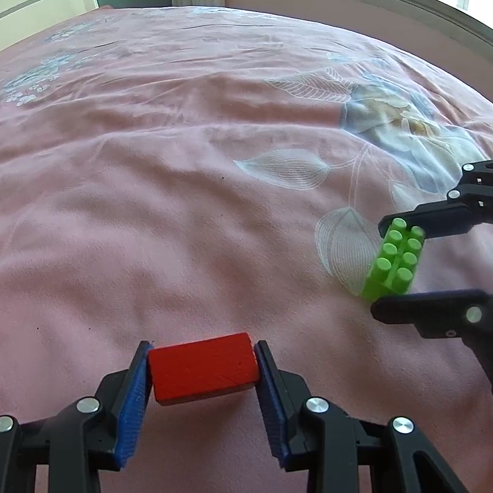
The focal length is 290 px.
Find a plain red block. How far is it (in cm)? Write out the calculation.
Location: (202, 367)
Edges: (151, 379), (256, 359)
Apparent span = sqrt((256 - 151)^2 + (379 - 359)^2) = 107 px
True span ≈ 3.9 cm
Depth = focal length * true span / apparent span = 290 * 3.9 / 107 = 10.6 cm
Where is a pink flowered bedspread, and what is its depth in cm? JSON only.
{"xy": [116, 188], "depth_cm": 19.3}
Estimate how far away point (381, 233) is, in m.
0.140
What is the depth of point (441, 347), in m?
0.117
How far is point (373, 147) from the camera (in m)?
0.198
